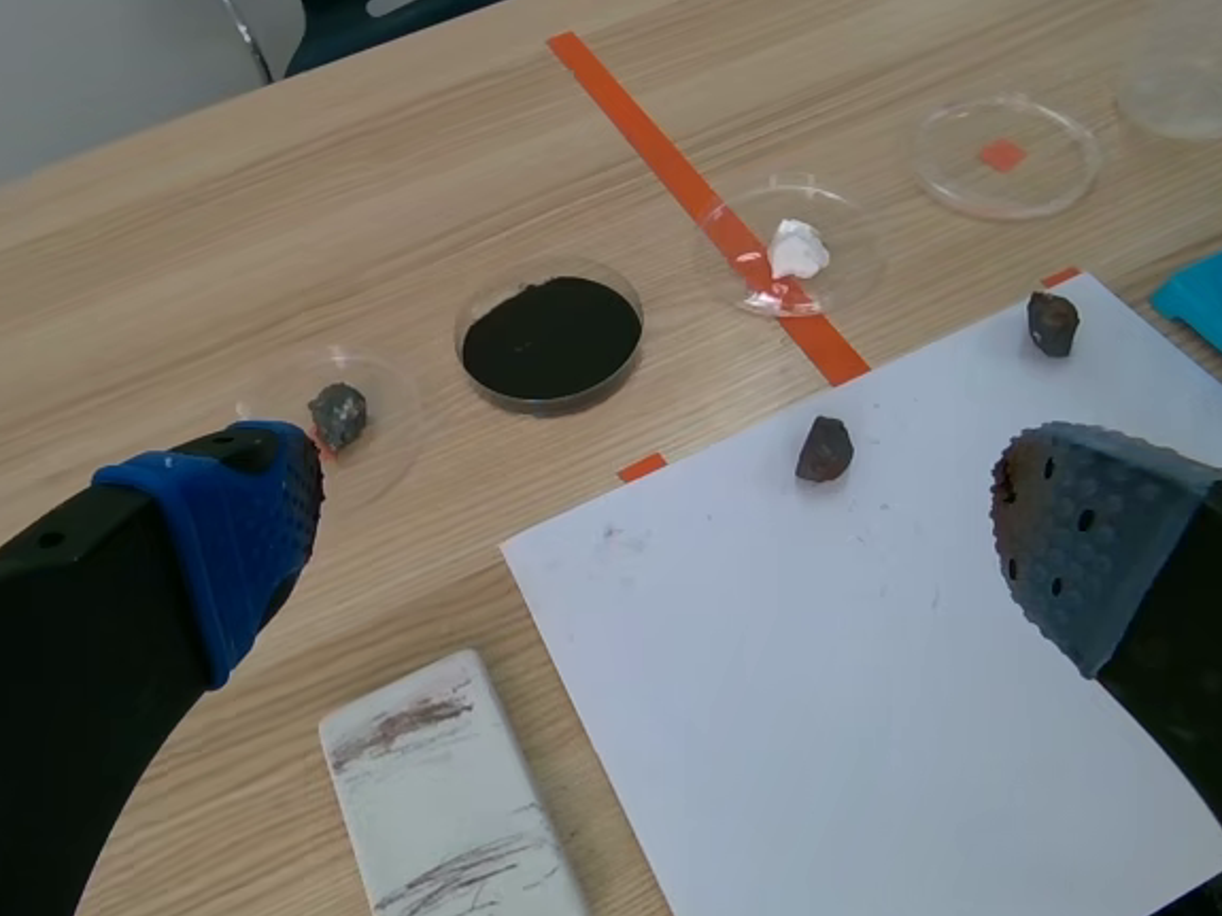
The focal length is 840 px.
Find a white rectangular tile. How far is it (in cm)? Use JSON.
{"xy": [451, 829], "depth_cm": 26.9}
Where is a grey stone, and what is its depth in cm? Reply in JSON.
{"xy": [341, 413], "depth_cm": 36.5}
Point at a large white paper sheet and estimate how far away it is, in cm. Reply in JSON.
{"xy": [895, 702], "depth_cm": 28.8}
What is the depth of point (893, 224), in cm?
41.4
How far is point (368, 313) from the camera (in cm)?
42.0
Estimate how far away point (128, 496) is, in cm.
8.2
